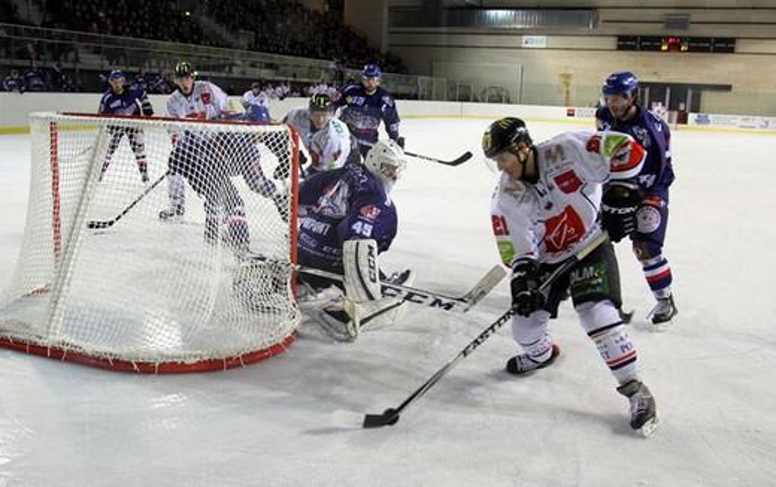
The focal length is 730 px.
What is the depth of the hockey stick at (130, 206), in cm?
322.9
